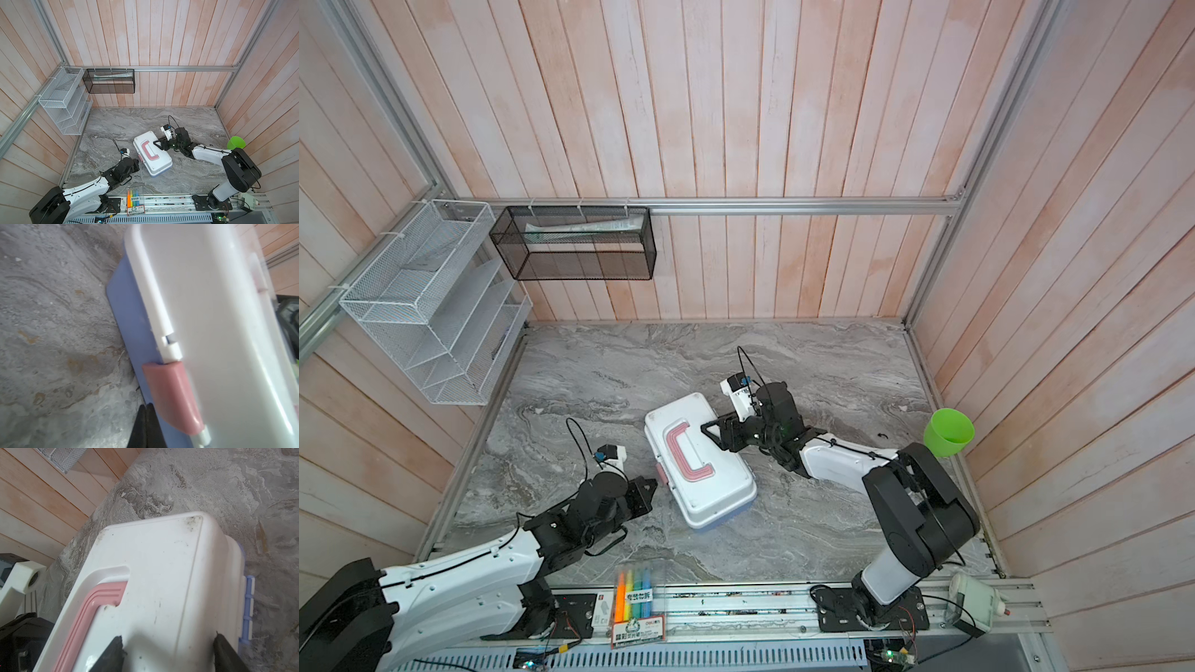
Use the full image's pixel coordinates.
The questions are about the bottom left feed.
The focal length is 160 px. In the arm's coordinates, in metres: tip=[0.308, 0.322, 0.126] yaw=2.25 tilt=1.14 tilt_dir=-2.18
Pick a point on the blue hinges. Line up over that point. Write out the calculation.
Blue hinges: pixel (248, 607)
Spot straight below the gripper: (162, 645)
Error right in the image: about 0.047 m
Error up in the image: about 0.028 m
Image right, in the arm's axes = (cos(yaw), sin(yaw)) = (cos(2.25), sin(2.25)) = (-0.628, 0.778)
Image up, in the arm's axes = (-sin(yaw), cos(yaw)) = (-0.778, -0.628)
Move = error right * image right + error up * image up = 0.047 * (-0.628, 0.778) + 0.028 * (-0.778, -0.628) = (-0.051, 0.019) m
New position = tip + move = (0.308, 0.322) + (-0.051, 0.019) = (0.257, 0.341) m
Length of the move = sqrt((-0.051)^2 + 0.019^2) = 0.054 m
Already lined up (within 0.02 m)? 0.054 >= 0.02, so no
